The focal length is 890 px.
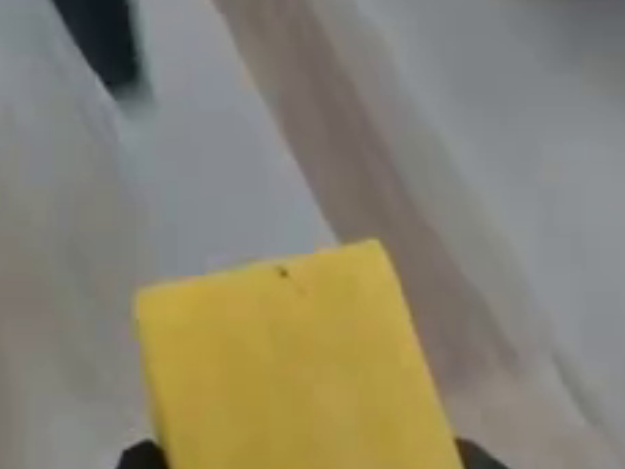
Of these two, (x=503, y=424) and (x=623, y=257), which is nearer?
(x=503, y=424)

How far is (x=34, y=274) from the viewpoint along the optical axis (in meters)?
0.205

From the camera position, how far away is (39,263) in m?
0.207

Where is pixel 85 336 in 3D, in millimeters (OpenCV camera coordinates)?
(-53, 24, 199)

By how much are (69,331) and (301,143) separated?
85 millimetres

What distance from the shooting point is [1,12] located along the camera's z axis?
251 millimetres

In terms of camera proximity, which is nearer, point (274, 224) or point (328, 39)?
point (274, 224)

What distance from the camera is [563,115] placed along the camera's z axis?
0.274m

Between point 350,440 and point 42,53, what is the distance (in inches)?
7.35

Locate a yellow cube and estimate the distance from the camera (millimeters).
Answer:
(293, 396), 94 millimeters

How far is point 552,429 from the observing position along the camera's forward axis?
8.38 inches

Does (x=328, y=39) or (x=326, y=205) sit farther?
(x=328, y=39)

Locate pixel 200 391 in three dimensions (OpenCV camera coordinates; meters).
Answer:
(-0.012, 0.017, 0.094)

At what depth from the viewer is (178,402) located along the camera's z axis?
93mm

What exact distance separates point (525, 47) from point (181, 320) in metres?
0.216

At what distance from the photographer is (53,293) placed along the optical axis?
203mm

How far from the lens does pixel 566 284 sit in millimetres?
238
